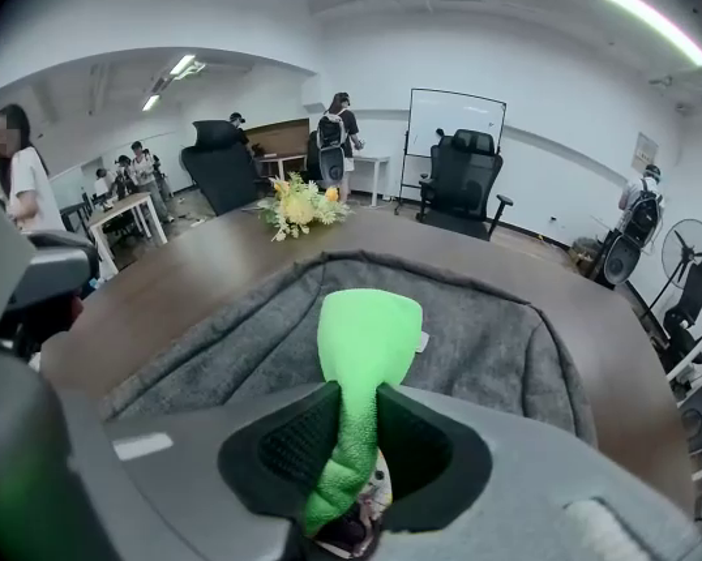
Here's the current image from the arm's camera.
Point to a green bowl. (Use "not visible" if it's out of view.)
not visible
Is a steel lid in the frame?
No.
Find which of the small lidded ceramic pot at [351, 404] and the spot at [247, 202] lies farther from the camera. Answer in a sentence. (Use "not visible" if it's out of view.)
not visible
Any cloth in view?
Yes.
